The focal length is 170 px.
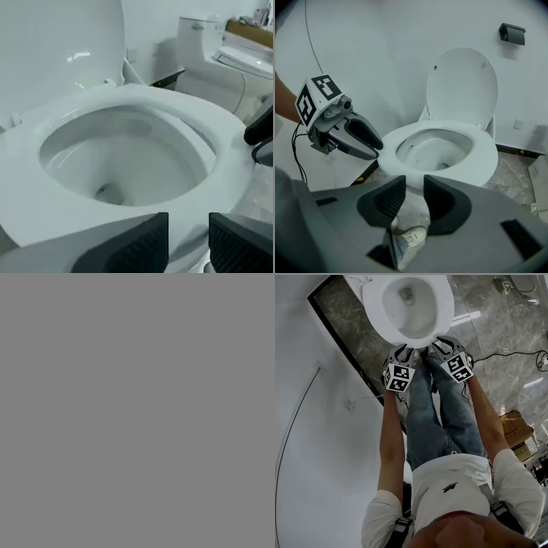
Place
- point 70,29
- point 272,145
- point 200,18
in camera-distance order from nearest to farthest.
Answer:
1. point 272,145
2. point 70,29
3. point 200,18

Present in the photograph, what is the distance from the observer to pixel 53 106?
38.3 cm

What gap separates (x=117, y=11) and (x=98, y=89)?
0.208 meters

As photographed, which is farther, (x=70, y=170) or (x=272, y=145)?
(x=70, y=170)

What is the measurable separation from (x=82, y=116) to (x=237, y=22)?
2357 mm

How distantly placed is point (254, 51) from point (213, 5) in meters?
0.639

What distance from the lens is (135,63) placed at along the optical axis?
1062 millimetres

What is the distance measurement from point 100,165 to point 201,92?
3.117 ft

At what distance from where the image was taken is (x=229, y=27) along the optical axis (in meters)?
1.763

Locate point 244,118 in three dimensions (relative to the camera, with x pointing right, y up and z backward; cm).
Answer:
(78.3, 13.3, -107.4)

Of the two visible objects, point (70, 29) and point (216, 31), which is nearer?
point (70, 29)

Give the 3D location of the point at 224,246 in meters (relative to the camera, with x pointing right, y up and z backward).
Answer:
(0.047, -0.066, -0.080)

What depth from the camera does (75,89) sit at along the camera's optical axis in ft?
1.396

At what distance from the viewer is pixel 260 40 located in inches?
60.52

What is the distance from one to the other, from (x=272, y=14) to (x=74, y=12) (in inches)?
242.21

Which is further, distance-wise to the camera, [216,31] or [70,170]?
[216,31]

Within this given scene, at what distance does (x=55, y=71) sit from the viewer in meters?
0.383

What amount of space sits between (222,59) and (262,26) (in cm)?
160.8

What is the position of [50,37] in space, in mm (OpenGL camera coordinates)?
(-201, 211, -345)

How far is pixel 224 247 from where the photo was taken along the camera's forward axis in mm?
80

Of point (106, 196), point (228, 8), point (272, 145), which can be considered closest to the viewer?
point (272, 145)

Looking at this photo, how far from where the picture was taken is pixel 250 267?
0.180 ft

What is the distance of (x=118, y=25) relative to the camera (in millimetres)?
410
